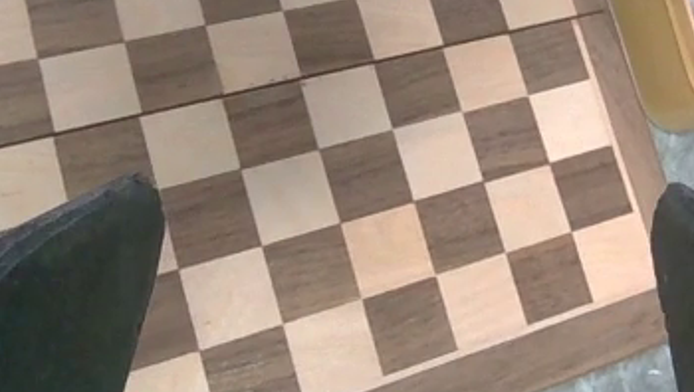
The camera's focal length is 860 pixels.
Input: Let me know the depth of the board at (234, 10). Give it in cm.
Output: Close to 33.8 cm.
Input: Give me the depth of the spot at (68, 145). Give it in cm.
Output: I'd say 32.1 cm.
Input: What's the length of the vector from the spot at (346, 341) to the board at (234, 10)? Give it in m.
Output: About 0.135 m.
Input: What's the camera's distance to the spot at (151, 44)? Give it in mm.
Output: Somewhere near 330 mm.
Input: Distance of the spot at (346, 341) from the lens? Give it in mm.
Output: I'd estimate 331 mm.
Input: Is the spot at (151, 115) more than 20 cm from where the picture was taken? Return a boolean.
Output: true
